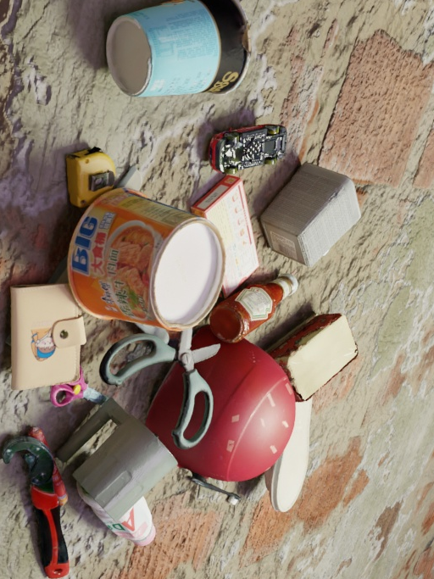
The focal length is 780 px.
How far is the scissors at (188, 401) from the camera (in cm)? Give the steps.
Edge pixels: (188, 328), (188, 449)
Physical size parallel to the image plane ~ 15.0 cm
Size in the image = 449 - 328 = 121 px
Distance = focal length * physical size / size in the image = 780 * 15.0 / 121 = 96.7 cm
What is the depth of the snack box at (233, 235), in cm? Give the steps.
Edge pixels: (213, 186), (248, 277)
Physical size parallel to the image plane ~ 13.2 cm
Size in the image = sqrt((248 - 213)**2 + (277 - 186)**2) = 97 px
Distance = focal length * physical size / size in the image = 780 * 13.2 / 97 = 106.1 cm
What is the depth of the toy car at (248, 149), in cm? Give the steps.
Edge pixels: (209, 155), (286, 142)
Physical size parallel to the image plane ~ 9.9 cm
Size in the image = sqrt((286 - 209)**2 + (155 - 142)**2) = 78 px
Distance = focal length * physical size / size in the image = 780 * 9.9 / 78 = 99.0 cm
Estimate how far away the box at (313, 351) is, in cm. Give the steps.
Edge pixels: (287, 374), (350, 327)
Physical size parallel to the image plane ~ 12.7 cm
Size in the image = sqrt((350 - 287)**2 + (374 - 327)**2) = 79 px
Distance = focal length * physical size / size in the image = 780 * 12.7 / 79 = 125.4 cm
